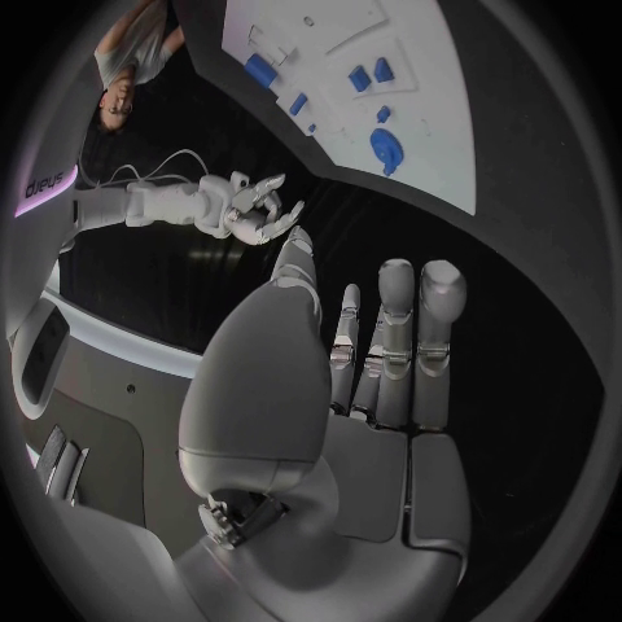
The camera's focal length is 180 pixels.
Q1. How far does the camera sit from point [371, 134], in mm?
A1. 210 mm.

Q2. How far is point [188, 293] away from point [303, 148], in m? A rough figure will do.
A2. 0.98 m.

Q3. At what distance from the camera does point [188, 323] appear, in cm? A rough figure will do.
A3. 110 cm.

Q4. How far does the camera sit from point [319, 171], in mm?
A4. 520 mm.

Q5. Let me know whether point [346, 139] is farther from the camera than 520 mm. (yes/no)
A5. No.

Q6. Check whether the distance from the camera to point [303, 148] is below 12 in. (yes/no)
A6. No.

